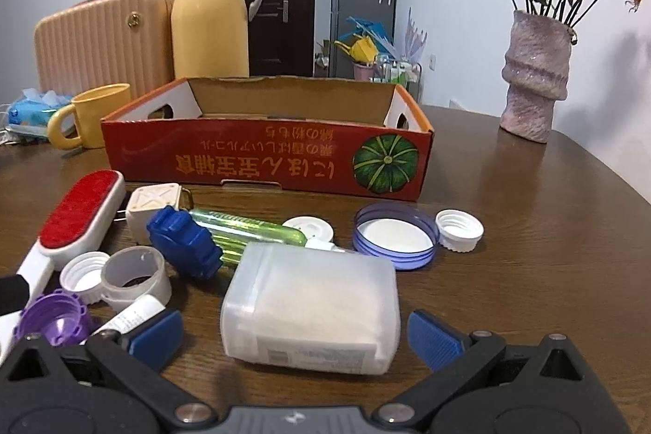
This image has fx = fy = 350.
Operator: If the purple cap near (59, 315) got shoved away from the blue cap near (185, 243), would it move to the right from the camera's view?
Robot: no
Operator: Told to pick the object farther right in the photo, which should the robot choose: the blue cap near (185, 243) or the purple cap near (59, 315)?
Robot: the blue cap
